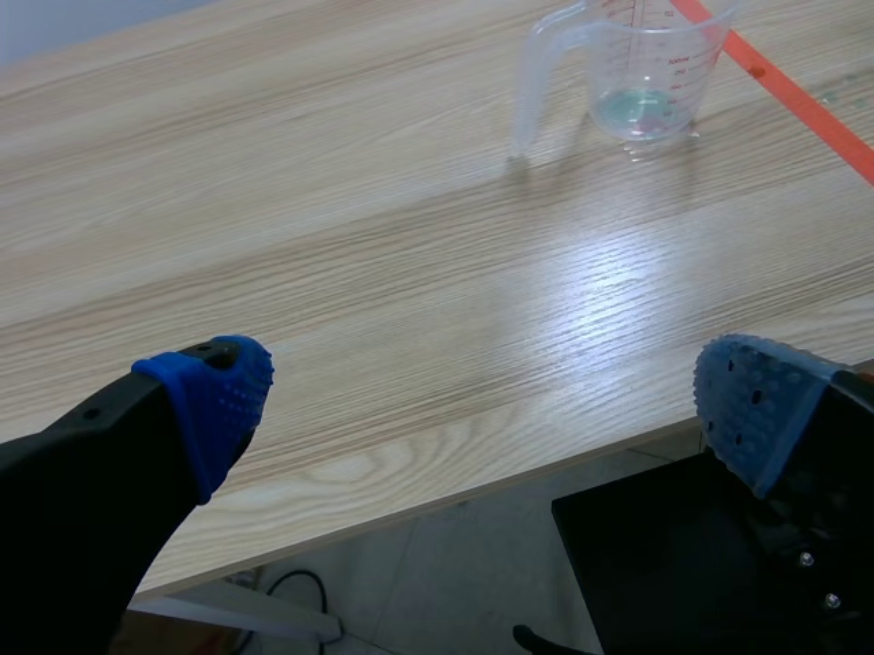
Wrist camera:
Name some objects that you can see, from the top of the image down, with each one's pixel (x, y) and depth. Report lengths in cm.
1. clear plastic measuring cup: [649, 63], 30.9 cm
2. orange tape strip: [852, 149], 33.6 cm

